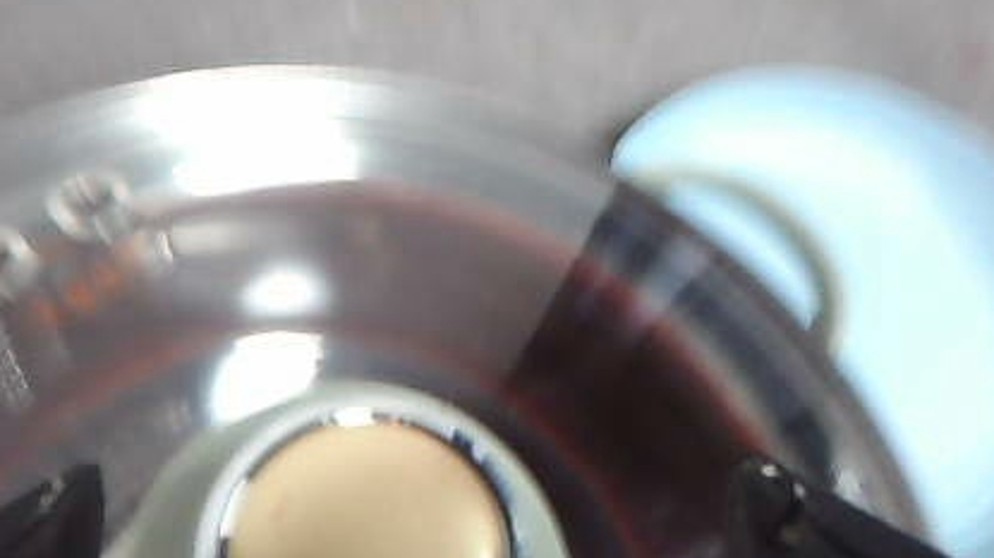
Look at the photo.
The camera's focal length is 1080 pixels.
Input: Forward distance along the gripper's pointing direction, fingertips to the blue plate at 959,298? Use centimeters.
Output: 27.7 cm.
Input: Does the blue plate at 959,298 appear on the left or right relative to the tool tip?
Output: Right.
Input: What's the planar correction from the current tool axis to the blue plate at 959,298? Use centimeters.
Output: Right 20.8 cm, down 8.4 cm.
